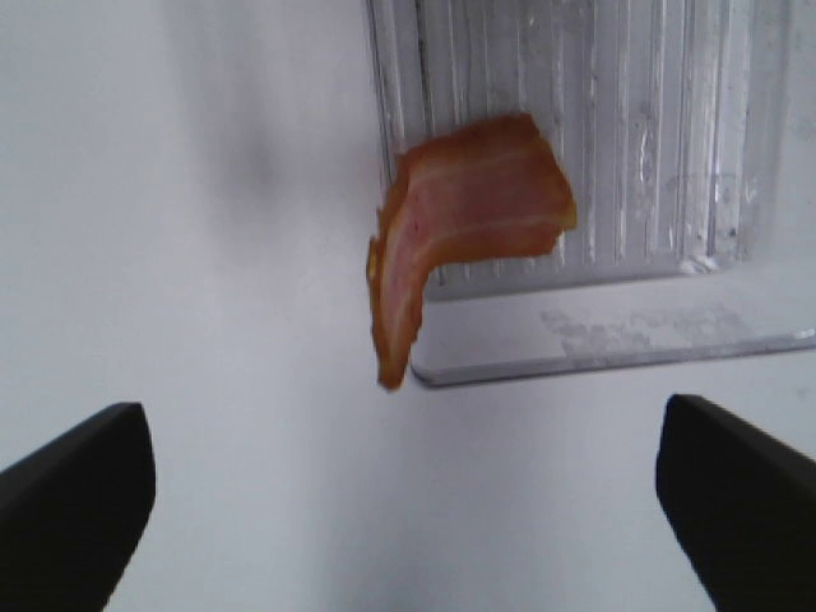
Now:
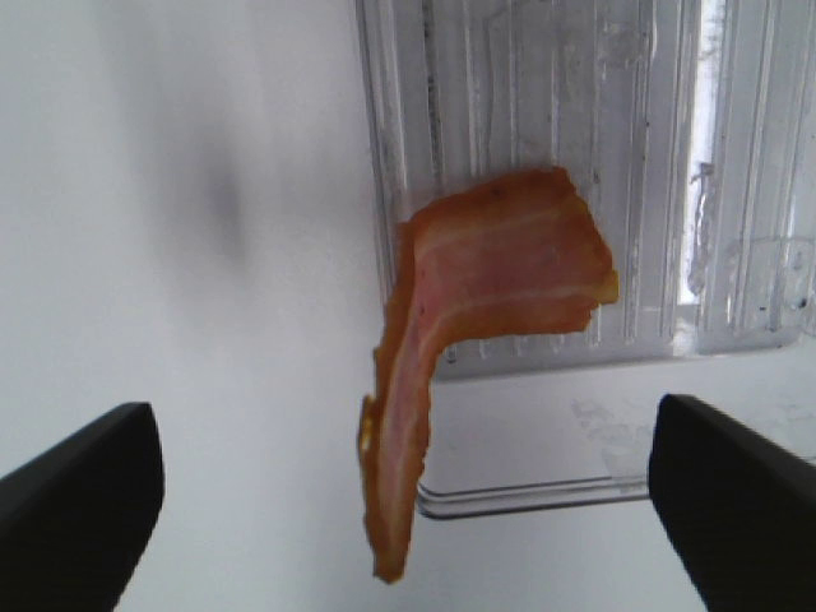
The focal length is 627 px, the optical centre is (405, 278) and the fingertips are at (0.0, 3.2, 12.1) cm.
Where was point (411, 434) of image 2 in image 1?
[407, 306]
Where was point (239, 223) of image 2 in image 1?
[270, 183]
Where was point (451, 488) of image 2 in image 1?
[440, 367]
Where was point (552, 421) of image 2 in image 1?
[523, 324]
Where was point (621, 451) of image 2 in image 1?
[577, 341]
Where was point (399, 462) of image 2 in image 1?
[397, 314]
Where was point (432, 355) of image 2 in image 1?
[425, 268]
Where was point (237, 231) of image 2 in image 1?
[269, 189]
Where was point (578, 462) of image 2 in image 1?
[543, 348]
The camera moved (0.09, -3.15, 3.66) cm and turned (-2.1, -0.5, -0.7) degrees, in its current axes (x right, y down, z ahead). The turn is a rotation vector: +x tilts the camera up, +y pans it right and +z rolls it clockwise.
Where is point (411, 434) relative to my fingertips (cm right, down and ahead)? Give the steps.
Match in image 1: (407, 306)
Lens distortion: small
Without the rotation = (407, 306) rotated by (2.1, 0.5, 0.7) degrees = (412, 283)
Disparity in y = 283 - 434 = -151 px
Pixels from centre = 283 - 278 = 5 px
Depth = (focal length * move down - pixels from centre * move ahead) / disparity = (627 * (-3.15) - 5 * 3.66) / (-151) = (-1975.05 - 18.3) / (-151) = -1993.35 / (-151) = 13.2 cm
Right of the camera = (x - centre x) * depth / focal length = (411 - 405) * 13.2 / 627 = 0.1 cm
Down from the camera = (y - centre y) * depth / focal length = (434 - 278) * 13.2 / 627 = 3.3 cm
From the fingertips = (right, down, depth) - fingertips = (0.1, 3.3, 13.2) - (0.0, 3.2, 12.1) = (0.1, 0.1, 1.1) cm
Would the fingertips close on that exact spot? maybe
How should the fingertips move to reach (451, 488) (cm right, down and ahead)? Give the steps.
Match in image 1: (440, 367)
Lens distortion: small
Without the rotation = (440, 367) rotated by (2.1, 0.5, 0.7) degrees = (444, 344)
Disparity in y = 344 - 488 = -144 px
Pixels from centre = 344 - 278 = 66 px
Depth = (focal length * move down - pixels from centre * move ahead) / disparity = (627 * (-3.15) - 66 * 3.66) / (-144) = (-1975.05 - 241.56) / (-144) = -2216.61 / (-144) = 15.4 cm
Right of the camera = (x - centre x) * depth / focal length = (451 - 405) * 15.4 / 627 = 1.1 cm
Down from the camera = (y - centre y) * depth / focal length = (488 - 278) * 15.4 / 627 = 5.2 cm
From the fingertips = (right, down, depth) - fingertips = (1.1, 5.2, 15.4) - (0.0, 3.2, 12.1) = (1.1, 2.0, 3.3) cm
Would the fingertips close on that exact spot? no
